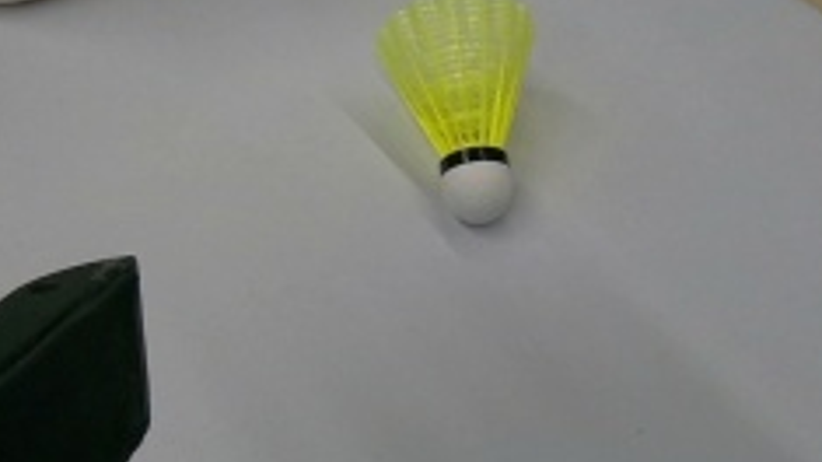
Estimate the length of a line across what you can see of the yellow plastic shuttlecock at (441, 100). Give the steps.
Actual span ≈ 4.6 cm
Opposite edges: (399, 95), (517, 110)
Apparent span = √((517 - 399)² + (110 - 95)²) = 119 px
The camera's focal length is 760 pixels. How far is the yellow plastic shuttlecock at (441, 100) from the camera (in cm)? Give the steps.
Distance from the camera = focal length · actual span / apparent span = 760 · 4.6 / 119 = 29.4 cm
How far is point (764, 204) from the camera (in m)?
0.301
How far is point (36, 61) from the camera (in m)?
0.333
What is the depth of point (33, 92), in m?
0.321
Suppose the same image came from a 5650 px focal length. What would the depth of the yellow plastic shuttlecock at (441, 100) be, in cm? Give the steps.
Distance from the camera = focal length · actual span / apparent span = 5650 · 4.6 / 119 = 218.4 cm
